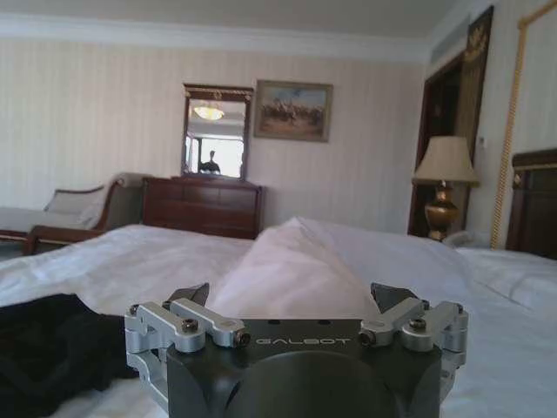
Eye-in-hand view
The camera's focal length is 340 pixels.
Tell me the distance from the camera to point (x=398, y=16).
3.02 meters.
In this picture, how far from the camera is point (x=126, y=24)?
3.61 meters.
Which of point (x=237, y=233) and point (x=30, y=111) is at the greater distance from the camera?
Point (x=30, y=111).
